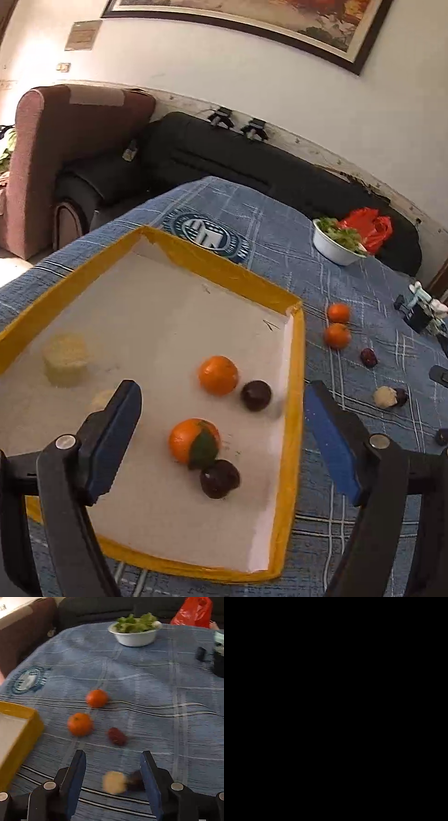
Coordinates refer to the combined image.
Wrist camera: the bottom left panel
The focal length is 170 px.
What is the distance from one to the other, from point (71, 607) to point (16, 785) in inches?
63.04

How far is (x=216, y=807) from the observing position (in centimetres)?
5.5

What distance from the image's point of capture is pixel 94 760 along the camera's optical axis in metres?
0.225

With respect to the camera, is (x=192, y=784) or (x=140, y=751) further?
(x=140, y=751)

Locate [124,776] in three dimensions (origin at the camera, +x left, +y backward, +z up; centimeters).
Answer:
(-1.5, -18.2, -8.0)

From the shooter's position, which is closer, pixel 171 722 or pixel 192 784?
pixel 192 784

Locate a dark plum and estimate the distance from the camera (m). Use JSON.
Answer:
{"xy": [135, 780], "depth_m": 0.175}

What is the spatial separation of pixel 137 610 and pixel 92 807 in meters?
1.406

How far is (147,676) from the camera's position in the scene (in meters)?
0.299

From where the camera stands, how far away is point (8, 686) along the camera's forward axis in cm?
41.7

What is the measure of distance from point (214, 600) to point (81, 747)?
1.440 m

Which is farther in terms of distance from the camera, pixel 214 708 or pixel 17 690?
pixel 17 690

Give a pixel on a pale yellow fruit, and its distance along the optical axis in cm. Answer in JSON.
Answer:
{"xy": [113, 782], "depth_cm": 18.2}

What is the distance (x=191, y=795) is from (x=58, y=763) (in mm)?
208

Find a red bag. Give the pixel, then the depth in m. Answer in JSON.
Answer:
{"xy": [193, 610], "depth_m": 0.760}

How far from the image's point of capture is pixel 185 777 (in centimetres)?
18.1

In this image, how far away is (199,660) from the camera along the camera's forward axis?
0.344 m

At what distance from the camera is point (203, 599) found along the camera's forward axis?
67.3 cm

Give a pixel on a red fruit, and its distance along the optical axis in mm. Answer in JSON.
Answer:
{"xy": [116, 736], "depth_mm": 230}

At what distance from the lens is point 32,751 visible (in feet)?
0.818

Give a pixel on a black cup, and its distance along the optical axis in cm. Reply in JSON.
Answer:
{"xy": [223, 663], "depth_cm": 27.7}

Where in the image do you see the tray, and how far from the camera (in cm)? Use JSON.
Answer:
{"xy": [33, 730], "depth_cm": 25.2}

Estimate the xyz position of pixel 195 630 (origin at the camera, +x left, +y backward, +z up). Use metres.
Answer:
(-0.281, -0.457, 0.264)
